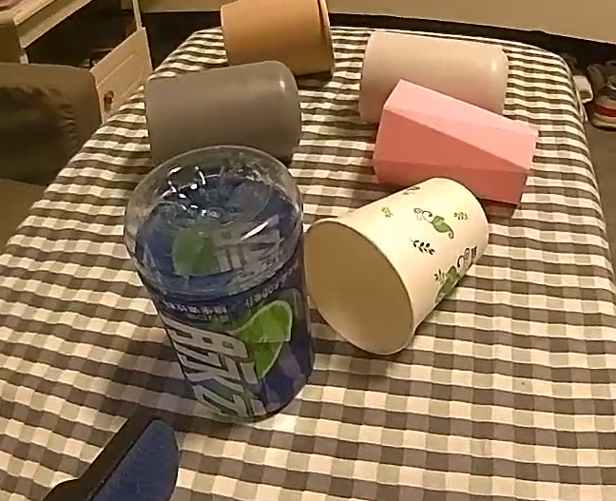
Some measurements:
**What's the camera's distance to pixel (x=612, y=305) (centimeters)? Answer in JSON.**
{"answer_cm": 29.7}

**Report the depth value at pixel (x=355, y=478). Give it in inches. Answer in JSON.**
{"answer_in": 9.6}

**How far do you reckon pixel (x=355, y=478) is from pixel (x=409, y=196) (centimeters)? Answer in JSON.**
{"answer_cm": 13.9}

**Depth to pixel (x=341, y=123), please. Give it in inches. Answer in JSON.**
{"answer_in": 17.8}

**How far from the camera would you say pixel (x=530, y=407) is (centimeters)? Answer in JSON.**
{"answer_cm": 25.9}

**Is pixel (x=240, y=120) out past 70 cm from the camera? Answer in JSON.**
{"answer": false}

